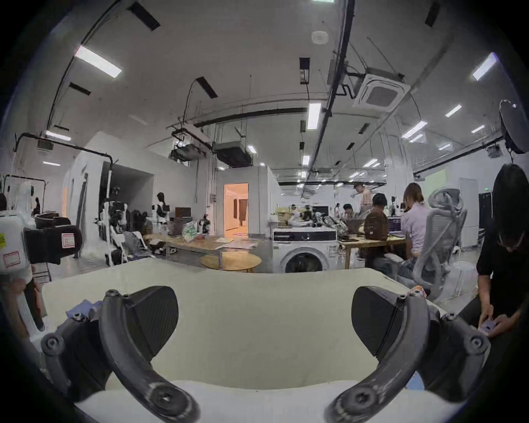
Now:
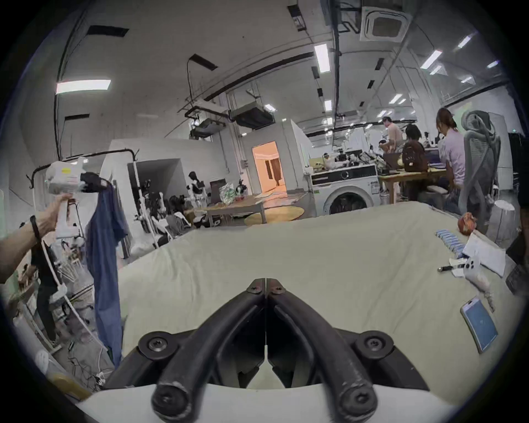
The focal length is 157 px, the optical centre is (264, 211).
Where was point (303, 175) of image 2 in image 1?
[267, 222]
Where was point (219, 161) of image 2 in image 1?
[190, 188]
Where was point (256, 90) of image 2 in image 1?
[244, 129]
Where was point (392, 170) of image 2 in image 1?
[353, 235]
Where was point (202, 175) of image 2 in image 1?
[170, 198]
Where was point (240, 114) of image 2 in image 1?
[223, 149]
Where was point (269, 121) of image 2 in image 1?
[247, 163]
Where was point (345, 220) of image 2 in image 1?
[298, 282]
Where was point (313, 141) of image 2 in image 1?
[284, 189]
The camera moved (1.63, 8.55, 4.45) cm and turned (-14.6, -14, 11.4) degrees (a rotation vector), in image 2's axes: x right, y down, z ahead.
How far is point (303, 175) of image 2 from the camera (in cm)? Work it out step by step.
In image 1: (267, 222)
Lens distortion: small
With the camera's turn undone = (267, 222) rotated by (14.6, 14, -11.4) degrees = (305, 177)
Disparity in x = 305 − 303 = 2 px, too small to triangulate
Depth by eye ≈ 603.0 cm
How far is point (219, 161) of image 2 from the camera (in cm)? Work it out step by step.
In image 1: (190, 188)
Lens distortion: too large to triangulate
Depth by eye ≈ 607.7 cm
